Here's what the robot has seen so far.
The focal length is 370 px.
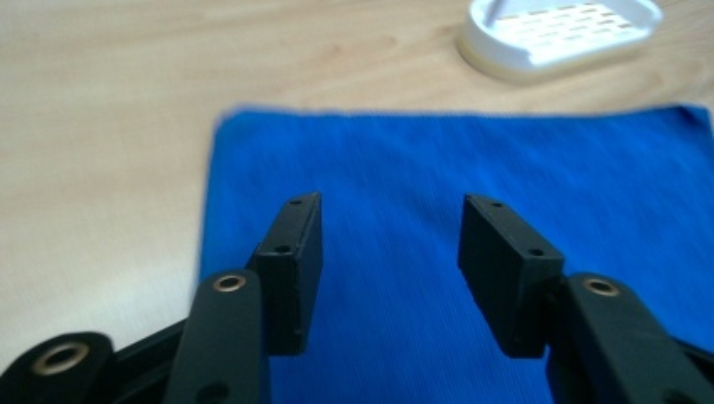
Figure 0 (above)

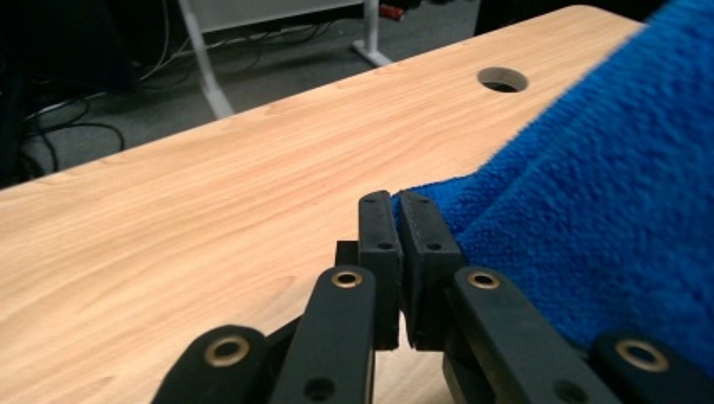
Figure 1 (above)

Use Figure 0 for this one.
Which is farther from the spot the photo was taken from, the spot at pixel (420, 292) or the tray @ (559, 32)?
Checking the spot at pixel (420, 292) against the tray @ (559, 32), the farther from the camera turns out to be the tray @ (559, 32).
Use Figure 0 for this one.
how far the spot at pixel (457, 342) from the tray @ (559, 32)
The estimated distance from the tray @ (559, 32) to the spot at pixel (457, 342) is 260 mm.
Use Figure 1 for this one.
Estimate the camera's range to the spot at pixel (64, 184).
The range from the camera to the spot at pixel (64, 184) is 260 mm.
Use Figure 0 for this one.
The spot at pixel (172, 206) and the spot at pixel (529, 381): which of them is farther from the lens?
Seen from the camera, of the spot at pixel (172, 206) and the spot at pixel (529, 381) the further one is the spot at pixel (172, 206).
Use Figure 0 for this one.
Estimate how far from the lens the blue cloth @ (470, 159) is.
The estimated depth of the blue cloth @ (470, 159) from the camera is 196 mm.
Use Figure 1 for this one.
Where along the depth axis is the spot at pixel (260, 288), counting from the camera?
Looking through the camera, the spot at pixel (260, 288) is about 206 mm away.
